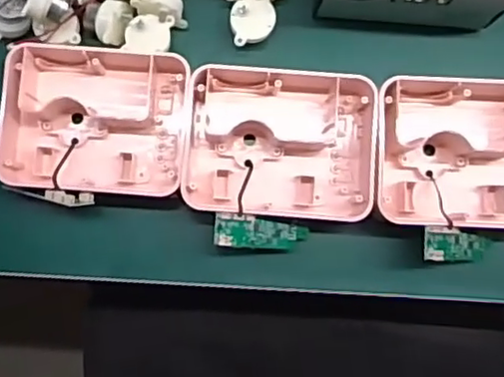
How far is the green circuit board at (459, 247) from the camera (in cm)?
42.4
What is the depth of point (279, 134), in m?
0.422
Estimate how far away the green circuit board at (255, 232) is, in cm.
43.2
